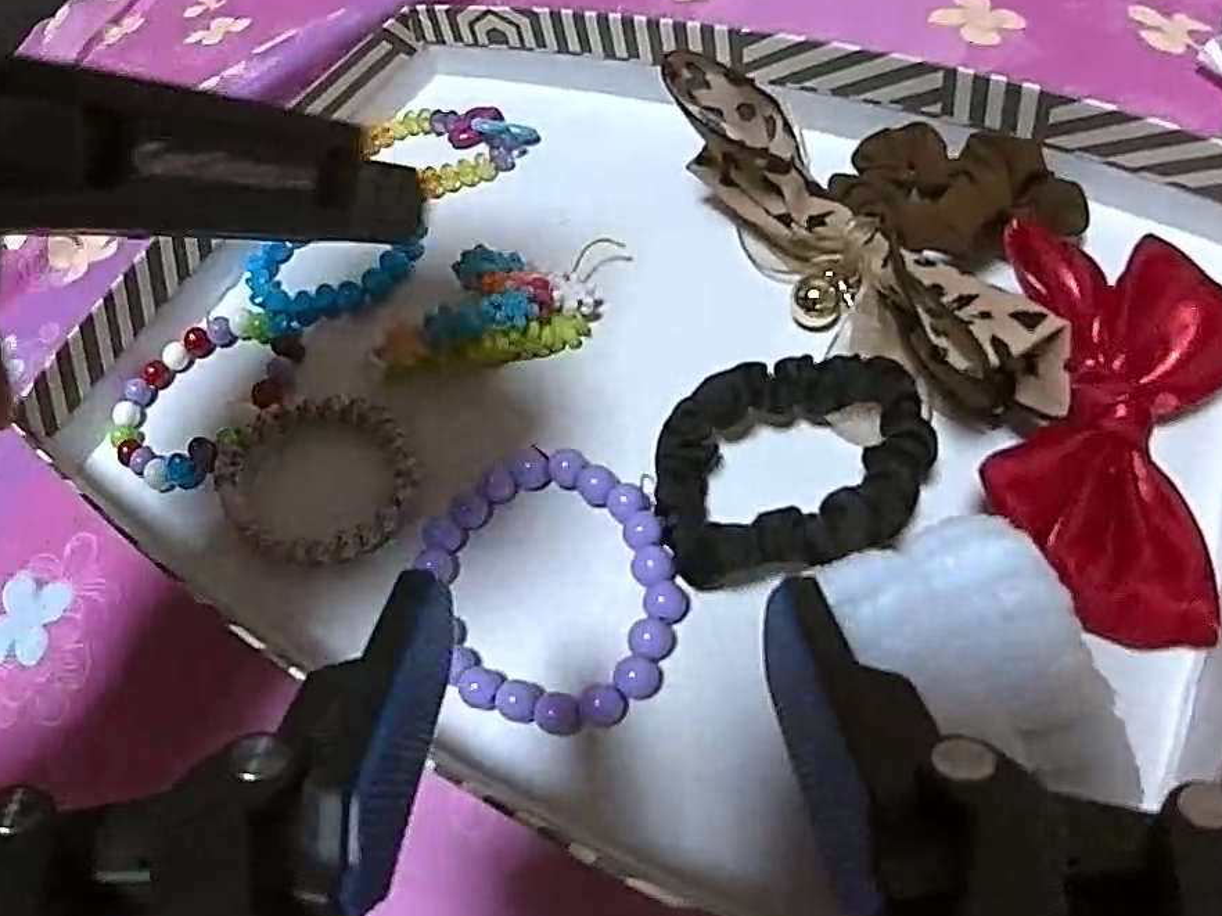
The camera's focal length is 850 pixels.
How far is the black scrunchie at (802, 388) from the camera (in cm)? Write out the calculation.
True size ≈ 6.5 cm
Edge pixels: (656, 491), (933, 430)
Size in the image = √((933 − 656)² + (491 − 430)²) = 284 px
Depth = focal length × true size / size in the image = 850 × 6.5 / 284 = 19.5 cm
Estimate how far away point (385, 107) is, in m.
0.329
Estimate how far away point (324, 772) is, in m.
0.076
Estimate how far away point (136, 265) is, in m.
0.253
